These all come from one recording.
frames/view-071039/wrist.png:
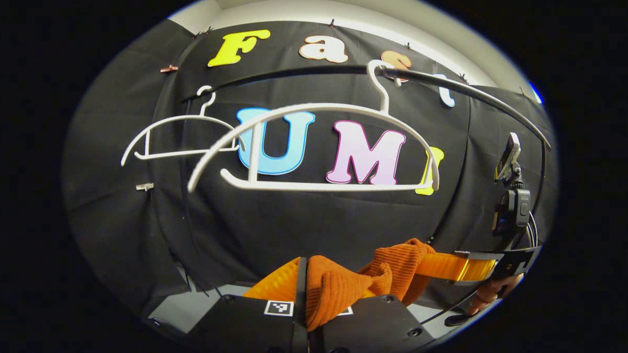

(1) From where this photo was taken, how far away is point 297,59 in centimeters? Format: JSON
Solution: {"result_cm": 60.5}
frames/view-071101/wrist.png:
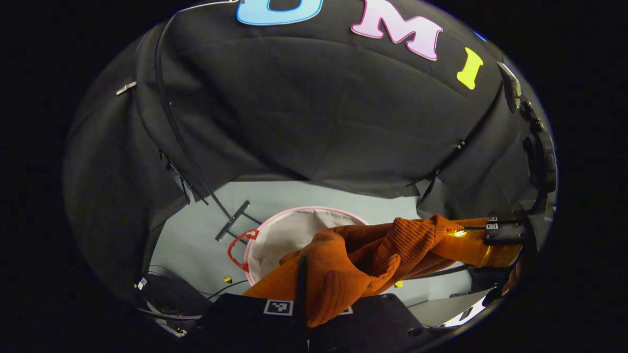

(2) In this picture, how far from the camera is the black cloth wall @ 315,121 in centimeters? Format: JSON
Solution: {"result_cm": 63.5}
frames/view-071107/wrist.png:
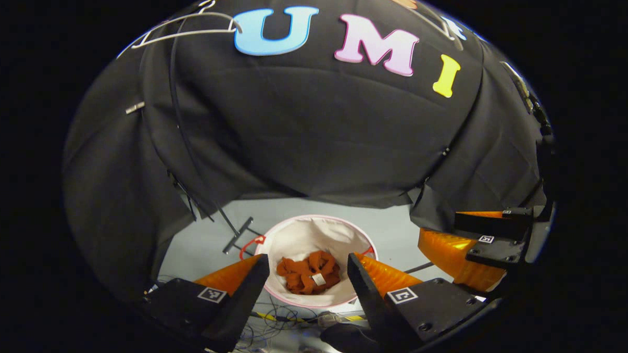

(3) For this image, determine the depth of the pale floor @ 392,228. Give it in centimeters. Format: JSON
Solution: {"result_cm": 106.1}
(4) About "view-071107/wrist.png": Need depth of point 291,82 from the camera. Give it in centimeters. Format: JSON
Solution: {"result_cm": 54.4}
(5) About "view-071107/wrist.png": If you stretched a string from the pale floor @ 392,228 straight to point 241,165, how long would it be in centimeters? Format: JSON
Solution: {"result_cm": 111.8}
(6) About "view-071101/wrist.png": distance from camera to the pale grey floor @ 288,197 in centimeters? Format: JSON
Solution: {"result_cm": 104.9}
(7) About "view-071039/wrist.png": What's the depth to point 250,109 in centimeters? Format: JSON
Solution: {"result_cm": 63.8}
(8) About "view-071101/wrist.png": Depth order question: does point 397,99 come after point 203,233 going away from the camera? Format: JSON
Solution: {"result": false}
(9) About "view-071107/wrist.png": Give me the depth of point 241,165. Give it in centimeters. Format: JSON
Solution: {"result_cm": 88.5}
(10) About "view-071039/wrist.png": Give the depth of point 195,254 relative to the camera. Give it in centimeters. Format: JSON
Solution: {"result_cm": 75.6}
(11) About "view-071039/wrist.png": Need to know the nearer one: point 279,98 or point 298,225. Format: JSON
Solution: {"result": "point 279,98"}
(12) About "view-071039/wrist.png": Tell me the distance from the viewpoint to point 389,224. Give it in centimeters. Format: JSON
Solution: {"result_cm": 79.8}
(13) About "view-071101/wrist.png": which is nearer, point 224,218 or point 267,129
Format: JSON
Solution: {"result": "point 267,129"}
